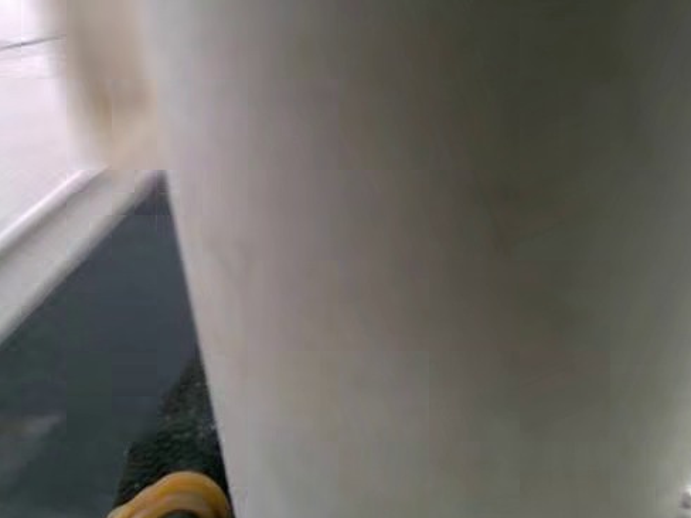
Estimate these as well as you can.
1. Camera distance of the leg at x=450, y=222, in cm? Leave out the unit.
4.6
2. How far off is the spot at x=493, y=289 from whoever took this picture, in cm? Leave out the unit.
4.8
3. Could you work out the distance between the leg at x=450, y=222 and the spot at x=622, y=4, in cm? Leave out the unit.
1.9
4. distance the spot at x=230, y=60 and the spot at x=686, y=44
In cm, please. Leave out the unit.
3.4
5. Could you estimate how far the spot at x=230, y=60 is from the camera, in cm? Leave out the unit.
4.6
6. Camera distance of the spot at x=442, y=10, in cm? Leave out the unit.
3.9
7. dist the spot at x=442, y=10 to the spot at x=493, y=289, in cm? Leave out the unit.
2.2
